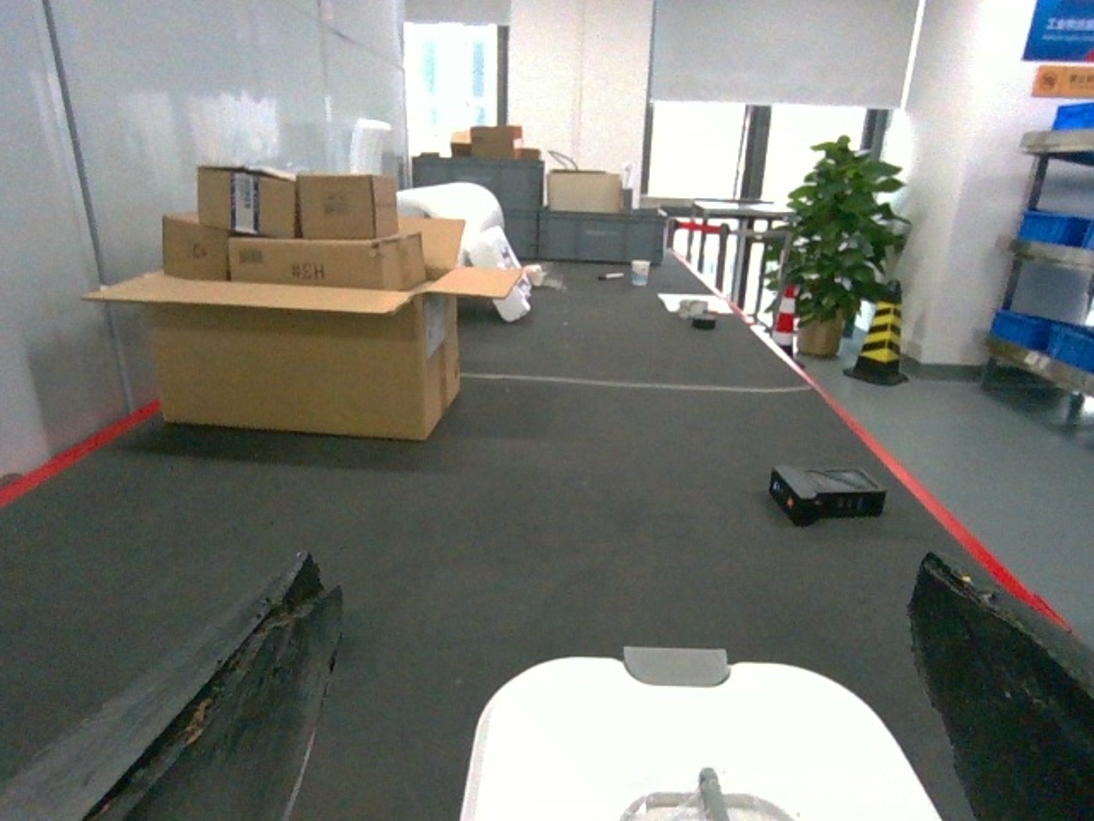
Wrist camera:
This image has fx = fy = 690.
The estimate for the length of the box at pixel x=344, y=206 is 14.8 cm.
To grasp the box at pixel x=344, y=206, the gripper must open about 9.5 cm.
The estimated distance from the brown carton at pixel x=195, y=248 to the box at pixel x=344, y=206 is 25.7 cm.
